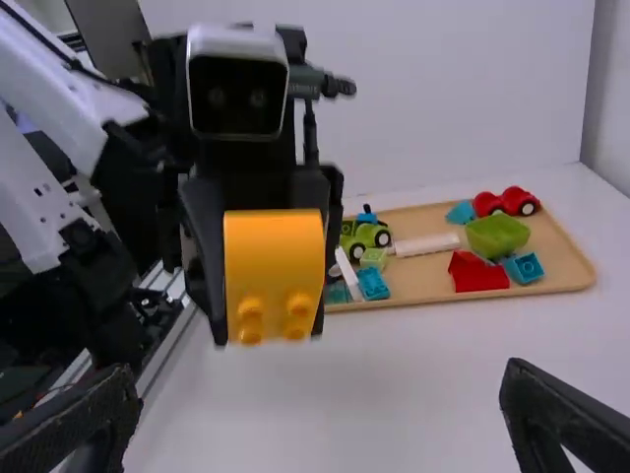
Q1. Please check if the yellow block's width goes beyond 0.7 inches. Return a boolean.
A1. True

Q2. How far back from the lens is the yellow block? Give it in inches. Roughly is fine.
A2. The yellow block sits about 5 inches away.

